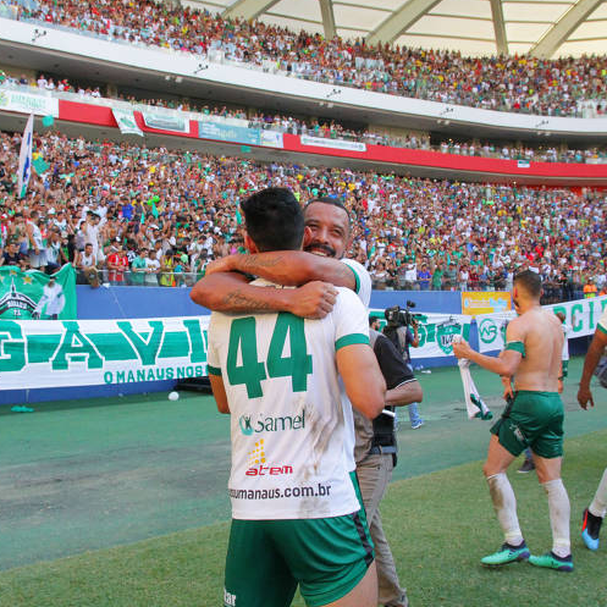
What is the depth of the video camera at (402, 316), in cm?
550.4
